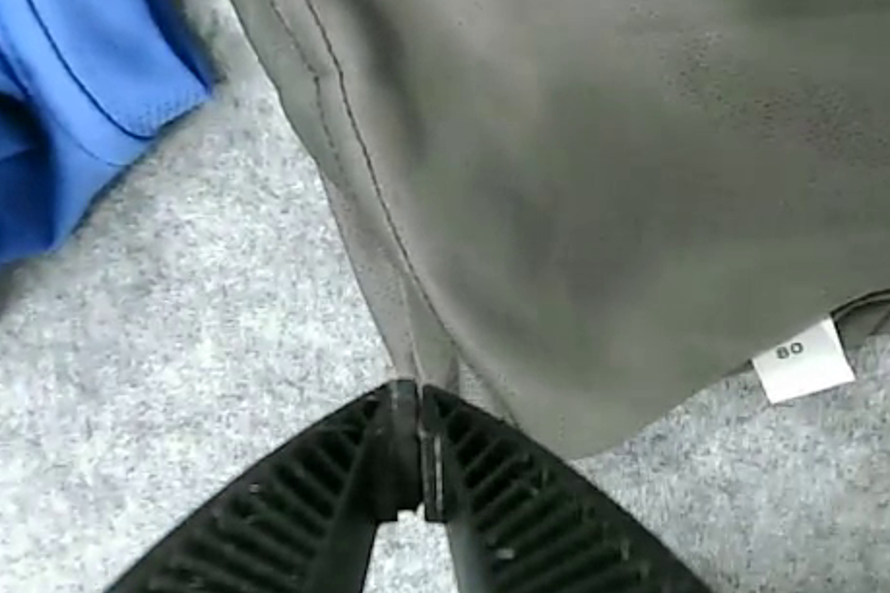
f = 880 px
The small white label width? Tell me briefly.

The small white label measures 0.7 inches across.

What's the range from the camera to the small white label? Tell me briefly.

The small white label appears at a camera distance of 6.7 inches.

